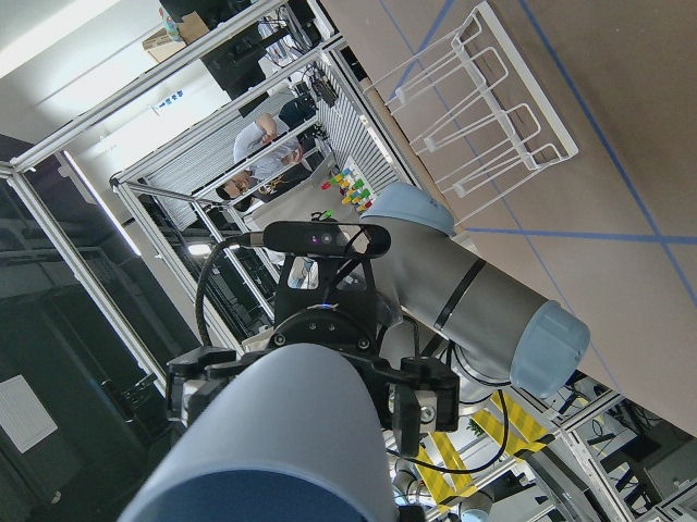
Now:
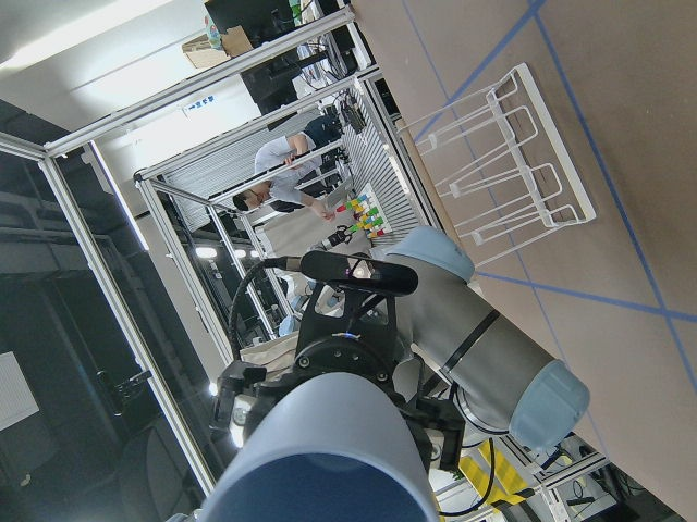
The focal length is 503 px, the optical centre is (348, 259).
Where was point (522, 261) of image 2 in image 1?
[510, 209]
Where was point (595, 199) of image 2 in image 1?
[575, 133]
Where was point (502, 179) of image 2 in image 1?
[478, 126]
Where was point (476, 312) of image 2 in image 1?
[460, 264]
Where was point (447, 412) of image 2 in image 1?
[438, 371]
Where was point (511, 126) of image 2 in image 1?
[480, 70]
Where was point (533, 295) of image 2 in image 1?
[526, 242]
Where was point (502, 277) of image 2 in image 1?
[494, 230]
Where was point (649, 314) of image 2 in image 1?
[645, 243]
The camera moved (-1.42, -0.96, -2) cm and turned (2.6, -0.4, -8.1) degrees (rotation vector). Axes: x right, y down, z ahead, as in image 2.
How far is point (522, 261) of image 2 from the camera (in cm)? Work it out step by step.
In image 1: (510, 209)
Lens distortion: small
Corrected for the turn = (510, 209) rotated by (-2.6, 0.4, 8.1) degrees = (517, 255)
Parallax in y = 255 - 261 = -6 px, too small to triangulate
Depth by eye ≈ 100.8 cm
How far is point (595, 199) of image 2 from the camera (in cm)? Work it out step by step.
In image 1: (575, 133)
Lens distortion: small
Corrected for the turn = (575, 133) rotated by (-2.6, 0.4, 8.1) degrees = (591, 190)
Parallax in y = 190 - 199 = -9 px, too small to triangulate
Depth by eye ≈ 65.1 cm
